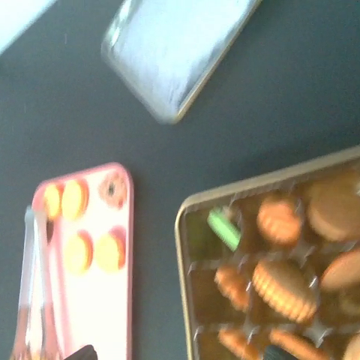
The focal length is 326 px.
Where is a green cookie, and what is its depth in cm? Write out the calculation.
Pixel: (224, 227)
Edge pixels: (210, 211), (237, 246)
Size in the image = sqrt((237 - 210)**2 + (246 - 211)**2) = 44 px
Physical size ~ 3.3 cm
Distance from the camera = focal length * physical size / size in the image = 326 * 3.3 / 44 = 24.4 cm
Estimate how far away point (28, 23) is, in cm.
66.0
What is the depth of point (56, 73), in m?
0.539
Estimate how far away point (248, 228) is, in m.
0.225
